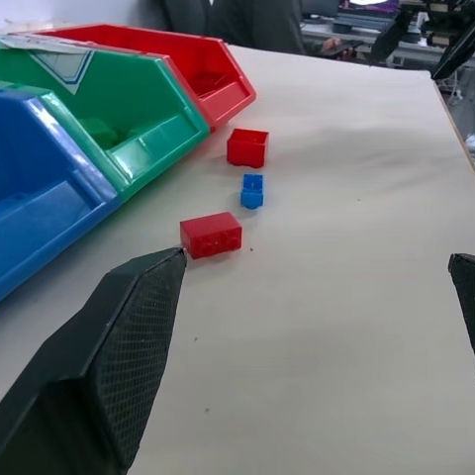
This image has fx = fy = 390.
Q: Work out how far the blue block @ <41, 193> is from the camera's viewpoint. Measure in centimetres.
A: 18.6 centimetres
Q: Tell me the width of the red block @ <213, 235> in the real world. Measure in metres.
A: 0.024 metres
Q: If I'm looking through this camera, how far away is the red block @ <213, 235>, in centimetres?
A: 22.4 centimetres
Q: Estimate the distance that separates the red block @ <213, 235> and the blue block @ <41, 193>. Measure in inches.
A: 3.4 inches
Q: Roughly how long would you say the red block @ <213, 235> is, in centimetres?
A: 3.6 centimetres
